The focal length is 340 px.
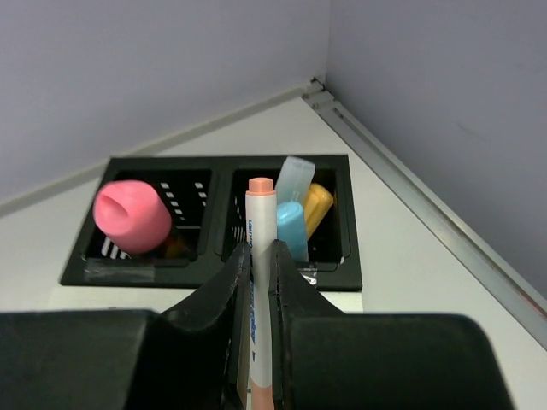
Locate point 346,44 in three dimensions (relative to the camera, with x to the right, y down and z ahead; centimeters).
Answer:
(10.0, -22.8, 47.0)

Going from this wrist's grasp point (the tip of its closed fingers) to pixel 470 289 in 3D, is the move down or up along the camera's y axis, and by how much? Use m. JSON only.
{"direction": "down", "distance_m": 0.059}

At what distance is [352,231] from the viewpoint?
8.46 inches

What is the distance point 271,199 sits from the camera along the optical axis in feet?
0.45

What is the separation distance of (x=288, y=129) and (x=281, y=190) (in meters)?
0.25

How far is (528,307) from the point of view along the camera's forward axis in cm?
31.6

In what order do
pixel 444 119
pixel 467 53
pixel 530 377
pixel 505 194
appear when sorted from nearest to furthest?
pixel 530 377
pixel 467 53
pixel 505 194
pixel 444 119

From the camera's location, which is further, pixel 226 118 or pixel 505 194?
pixel 226 118

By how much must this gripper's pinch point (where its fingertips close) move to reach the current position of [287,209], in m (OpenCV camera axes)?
(0.013, -0.018, 0.064)

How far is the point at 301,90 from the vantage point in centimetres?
53.1

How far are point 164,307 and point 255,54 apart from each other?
38.5 centimetres

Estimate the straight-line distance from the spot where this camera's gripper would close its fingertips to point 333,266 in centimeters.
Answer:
6.8

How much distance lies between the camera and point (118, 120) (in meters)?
0.44

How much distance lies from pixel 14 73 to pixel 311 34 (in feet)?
1.21

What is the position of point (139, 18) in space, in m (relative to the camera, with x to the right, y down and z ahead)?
(-0.148, -0.207, 0.366)

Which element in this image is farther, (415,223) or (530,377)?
(415,223)

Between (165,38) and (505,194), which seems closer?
(505,194)

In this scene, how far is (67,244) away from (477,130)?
0.45 m

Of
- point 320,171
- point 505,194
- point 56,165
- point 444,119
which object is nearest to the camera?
point 320,171

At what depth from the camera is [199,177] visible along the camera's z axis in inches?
10.15

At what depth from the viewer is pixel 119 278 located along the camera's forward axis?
205 millimetres

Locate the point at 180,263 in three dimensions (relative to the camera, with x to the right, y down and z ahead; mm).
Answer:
(-58, 35, 208)

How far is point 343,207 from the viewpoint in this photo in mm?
226

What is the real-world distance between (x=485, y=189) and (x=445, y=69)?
131 millimetres

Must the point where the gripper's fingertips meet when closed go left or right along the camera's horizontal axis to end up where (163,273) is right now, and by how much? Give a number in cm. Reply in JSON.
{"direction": "left", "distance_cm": 6.3}

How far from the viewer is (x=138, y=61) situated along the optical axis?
0.40 meters

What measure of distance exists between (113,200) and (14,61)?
256 mm
